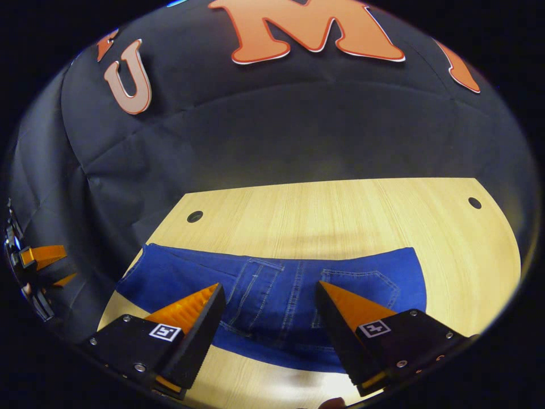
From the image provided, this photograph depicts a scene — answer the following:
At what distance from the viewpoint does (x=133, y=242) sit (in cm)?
60.8

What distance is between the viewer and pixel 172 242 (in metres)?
0.439

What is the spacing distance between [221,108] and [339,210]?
0.394 meters

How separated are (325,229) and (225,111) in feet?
1.262

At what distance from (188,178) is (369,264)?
0.593m

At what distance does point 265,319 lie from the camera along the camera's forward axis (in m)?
0.198

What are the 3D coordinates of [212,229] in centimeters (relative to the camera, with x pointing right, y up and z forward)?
(-15.8, -7.5, 45.7)

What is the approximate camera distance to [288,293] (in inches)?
8.99

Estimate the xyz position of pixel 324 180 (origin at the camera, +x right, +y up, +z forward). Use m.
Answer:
(0.149, 0.079, 0.503)

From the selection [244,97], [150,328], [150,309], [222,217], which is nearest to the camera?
[150,328]

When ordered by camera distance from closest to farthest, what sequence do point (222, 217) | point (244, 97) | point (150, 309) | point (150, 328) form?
1. point (150, 328)
2. point (150, 309)
3. point (244, 97)
4. point (222, 217)

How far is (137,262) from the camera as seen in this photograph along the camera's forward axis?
0.365 meters

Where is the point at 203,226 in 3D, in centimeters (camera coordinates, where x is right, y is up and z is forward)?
(-19.0, -7.0, 47.2)

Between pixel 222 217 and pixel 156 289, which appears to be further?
pixel 222 217

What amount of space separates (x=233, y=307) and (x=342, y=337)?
0.189m

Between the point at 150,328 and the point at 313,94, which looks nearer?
the point at 150,328

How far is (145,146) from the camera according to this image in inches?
18.32

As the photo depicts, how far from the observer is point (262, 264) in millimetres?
284

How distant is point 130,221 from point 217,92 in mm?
652

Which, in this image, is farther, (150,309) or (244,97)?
(244,97)

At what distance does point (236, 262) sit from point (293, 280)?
4.38 inches

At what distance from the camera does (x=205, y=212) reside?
527mm

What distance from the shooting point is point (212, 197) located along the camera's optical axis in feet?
1.921
